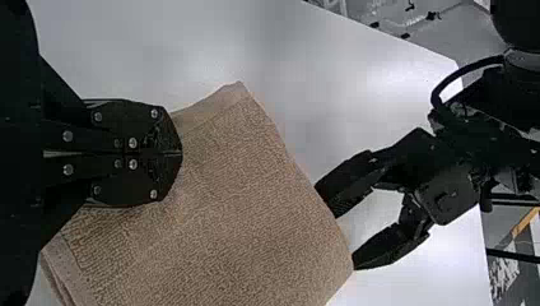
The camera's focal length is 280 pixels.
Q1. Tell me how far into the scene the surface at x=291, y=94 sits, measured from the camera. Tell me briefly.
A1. That's 12.2 inches.

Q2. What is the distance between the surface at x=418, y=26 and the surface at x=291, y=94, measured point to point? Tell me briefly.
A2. Estimated: 52.2 inches.

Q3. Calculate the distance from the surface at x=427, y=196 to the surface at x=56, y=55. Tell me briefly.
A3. About 12.0 inches apart.

